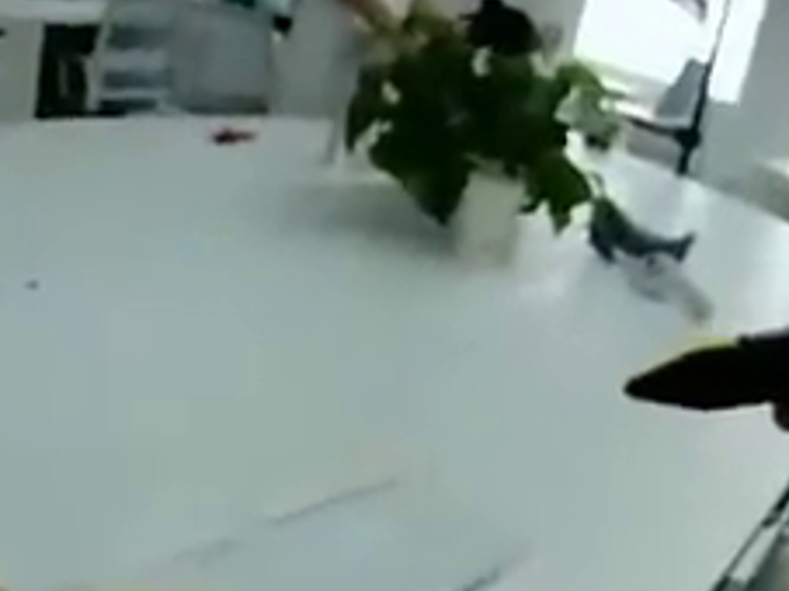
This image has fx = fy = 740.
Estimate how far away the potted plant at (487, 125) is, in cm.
96.8
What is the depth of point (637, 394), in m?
0.27
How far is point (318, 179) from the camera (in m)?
1.14
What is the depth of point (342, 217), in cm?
101.0
